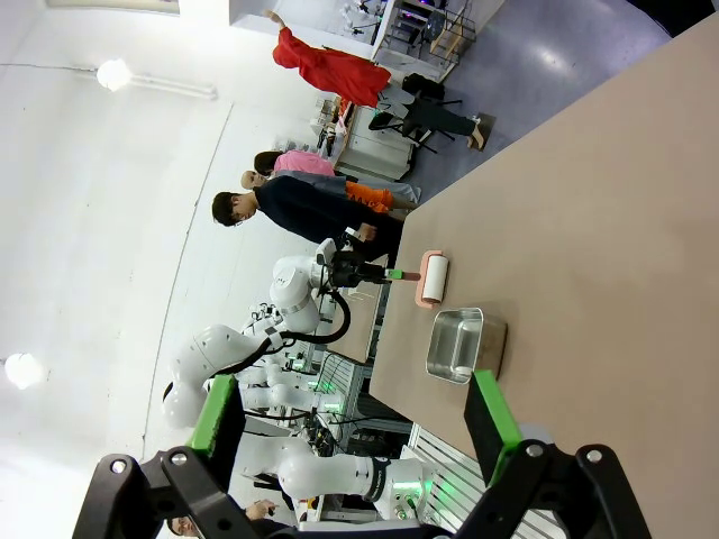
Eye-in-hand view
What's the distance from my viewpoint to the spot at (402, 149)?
Around 413.0 cm.
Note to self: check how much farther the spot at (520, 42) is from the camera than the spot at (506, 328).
Around 183.0 cm.
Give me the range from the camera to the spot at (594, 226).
Around 48.7 cm.
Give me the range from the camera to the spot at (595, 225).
Around 48.5 cm.
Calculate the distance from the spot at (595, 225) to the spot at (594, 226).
Around 0.3 cm.
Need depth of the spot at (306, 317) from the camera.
Around 101.4 cm.
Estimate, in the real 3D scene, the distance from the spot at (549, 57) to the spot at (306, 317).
Around 217.8 cm.
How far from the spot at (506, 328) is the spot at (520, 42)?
Around 270.9 cm.
